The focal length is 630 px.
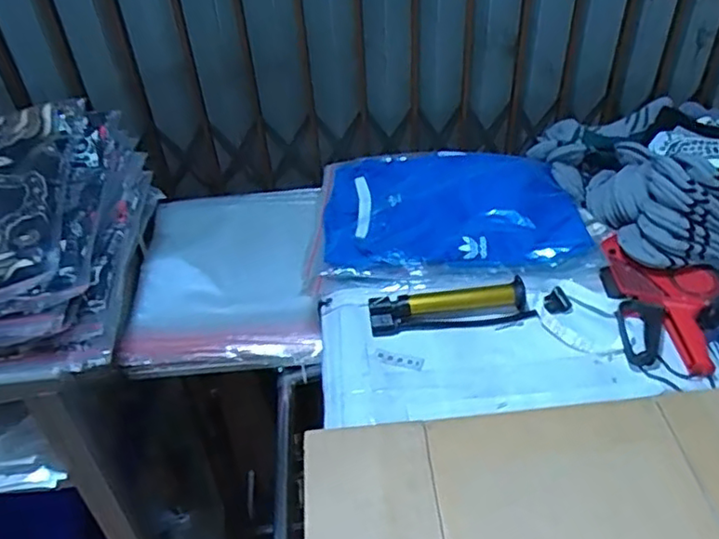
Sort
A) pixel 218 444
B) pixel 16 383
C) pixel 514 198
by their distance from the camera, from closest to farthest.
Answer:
pixel 16 383 < pixel 514 198 < pixel 218 444

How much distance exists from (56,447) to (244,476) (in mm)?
900

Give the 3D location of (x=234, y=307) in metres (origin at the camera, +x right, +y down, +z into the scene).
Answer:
(-0.188, 0.057, 0.974)

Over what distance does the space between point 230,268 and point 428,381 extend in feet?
1.535

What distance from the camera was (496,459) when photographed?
0.636m

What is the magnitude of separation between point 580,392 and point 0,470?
0.695m

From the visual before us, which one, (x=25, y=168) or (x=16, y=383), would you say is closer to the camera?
(x=16, y=383)

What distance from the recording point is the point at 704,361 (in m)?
0.698

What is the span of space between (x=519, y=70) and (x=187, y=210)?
1.173m

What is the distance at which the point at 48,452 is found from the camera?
2.568 ft

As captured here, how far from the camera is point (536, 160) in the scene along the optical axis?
0.987 meters

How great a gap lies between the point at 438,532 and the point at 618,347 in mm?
325

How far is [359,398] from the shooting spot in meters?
0.718

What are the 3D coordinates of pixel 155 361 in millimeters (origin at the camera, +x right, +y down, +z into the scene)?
(-279, 127, 889)

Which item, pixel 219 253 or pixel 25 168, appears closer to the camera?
pixel 25 168

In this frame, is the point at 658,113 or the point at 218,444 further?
the point at 218,444

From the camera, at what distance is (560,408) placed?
26.86 inches

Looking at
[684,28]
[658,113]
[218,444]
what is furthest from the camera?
[684,28]

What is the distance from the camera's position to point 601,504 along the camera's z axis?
0.584 metres

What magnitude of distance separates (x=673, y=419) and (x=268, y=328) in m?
0.542

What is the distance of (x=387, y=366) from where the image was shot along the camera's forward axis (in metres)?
0.747

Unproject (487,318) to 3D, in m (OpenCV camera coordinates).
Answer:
(0.162, 0.062, 0.795)

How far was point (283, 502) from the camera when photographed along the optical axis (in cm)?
79.3
